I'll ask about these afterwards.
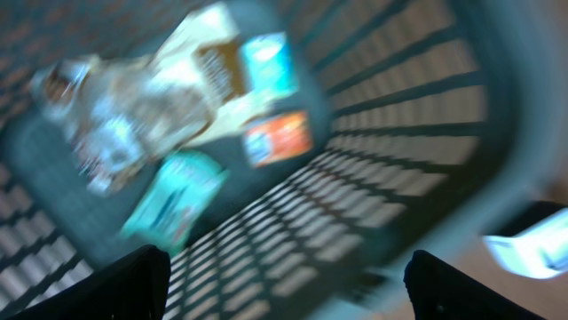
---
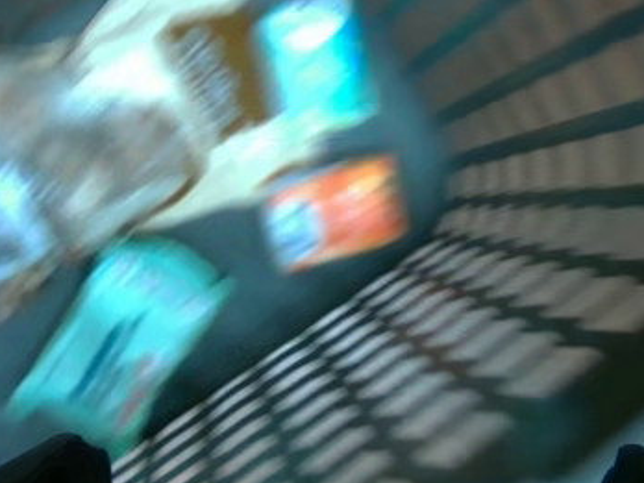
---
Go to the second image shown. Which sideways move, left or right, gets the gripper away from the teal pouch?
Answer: right
